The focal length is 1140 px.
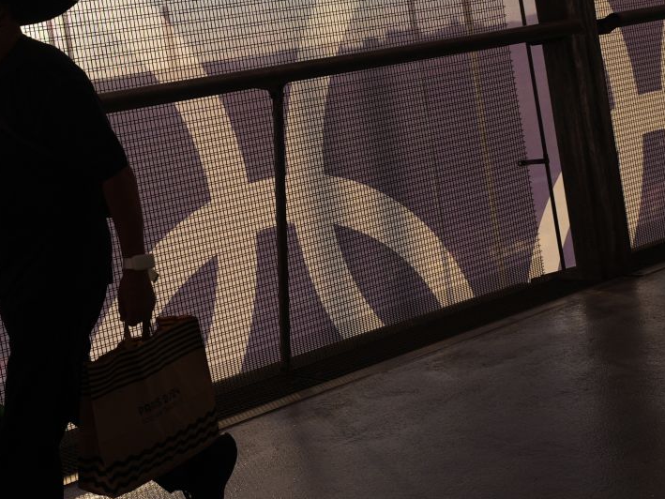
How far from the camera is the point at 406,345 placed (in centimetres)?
419

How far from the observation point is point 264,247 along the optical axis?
4013mm

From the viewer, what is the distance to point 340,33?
14.0 feet

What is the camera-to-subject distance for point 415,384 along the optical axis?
3.69 meters

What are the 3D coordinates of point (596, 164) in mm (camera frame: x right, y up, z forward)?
(1075, 353, 4843)

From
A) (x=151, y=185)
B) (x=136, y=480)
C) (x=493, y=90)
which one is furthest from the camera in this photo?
(x=493, y=90)

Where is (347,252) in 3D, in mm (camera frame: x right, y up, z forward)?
(52, -11, 4281)

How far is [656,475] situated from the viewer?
2.66 metres

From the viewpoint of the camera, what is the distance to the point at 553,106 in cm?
487

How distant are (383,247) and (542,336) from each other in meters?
0.70

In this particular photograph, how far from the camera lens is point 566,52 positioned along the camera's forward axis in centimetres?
476

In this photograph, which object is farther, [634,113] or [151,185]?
[634,113]

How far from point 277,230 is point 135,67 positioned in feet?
2.42

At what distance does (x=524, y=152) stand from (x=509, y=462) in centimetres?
224

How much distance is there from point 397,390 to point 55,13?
1.68 metres

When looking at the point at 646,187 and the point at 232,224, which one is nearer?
the point at 232,224

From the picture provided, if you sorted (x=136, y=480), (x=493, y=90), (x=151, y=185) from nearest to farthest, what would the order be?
(x=136, y=480)
(x=151, y=185)
(x=493, y=90)

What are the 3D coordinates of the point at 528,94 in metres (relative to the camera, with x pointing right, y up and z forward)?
(0.81, 0.65, 4.87)

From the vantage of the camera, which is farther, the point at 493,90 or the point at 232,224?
the point at 493,90

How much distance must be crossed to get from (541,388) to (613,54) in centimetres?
210

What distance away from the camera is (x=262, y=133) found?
394 centimetres

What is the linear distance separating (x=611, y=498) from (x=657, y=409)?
61 centimetres

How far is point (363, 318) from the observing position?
4345mm
